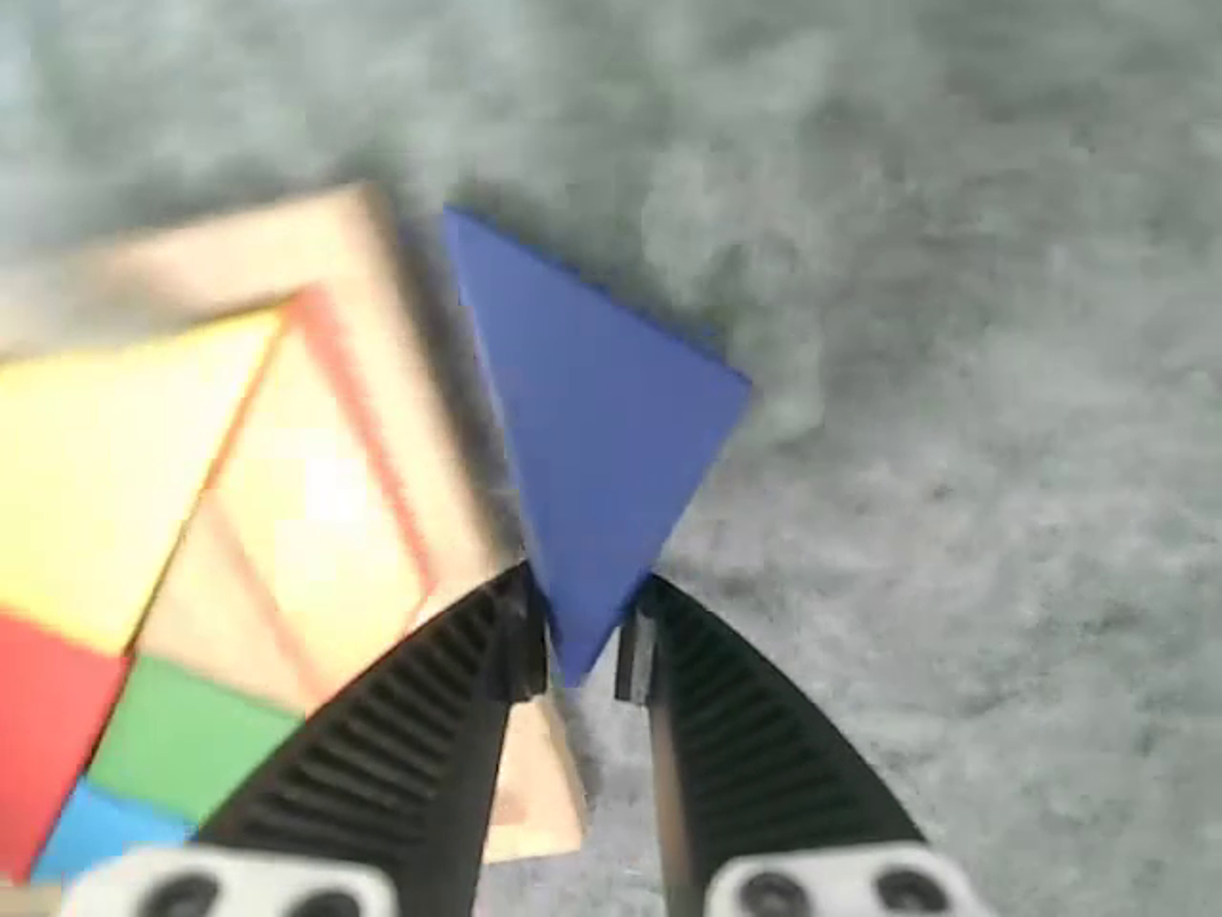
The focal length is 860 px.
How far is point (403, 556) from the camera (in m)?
0.129
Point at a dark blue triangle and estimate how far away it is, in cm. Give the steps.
Position in the image: (590, 423)
Edges: (506, 448), (748, 383)
Size in pixels = √((748 − 506)² + (448 − 383)²) = 251 px
Actual size ≈ 3.3 cm
Depth = focal length × actual size / size in pixels = 860 × 3.3 / 251 = 11.3 cm
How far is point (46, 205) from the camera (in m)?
0.116
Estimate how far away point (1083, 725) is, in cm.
15.1
